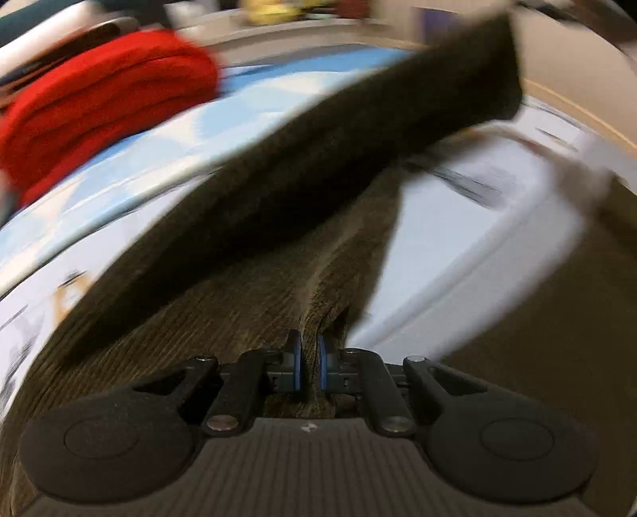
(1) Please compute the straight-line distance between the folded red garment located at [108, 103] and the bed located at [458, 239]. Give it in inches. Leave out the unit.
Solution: 25.4
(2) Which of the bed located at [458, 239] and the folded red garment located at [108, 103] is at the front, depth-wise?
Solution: bed
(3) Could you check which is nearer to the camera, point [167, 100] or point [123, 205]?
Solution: point [123, 205]
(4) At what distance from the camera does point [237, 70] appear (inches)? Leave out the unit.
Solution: 33.3
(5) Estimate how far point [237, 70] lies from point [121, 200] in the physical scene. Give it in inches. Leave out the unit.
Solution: 29.8
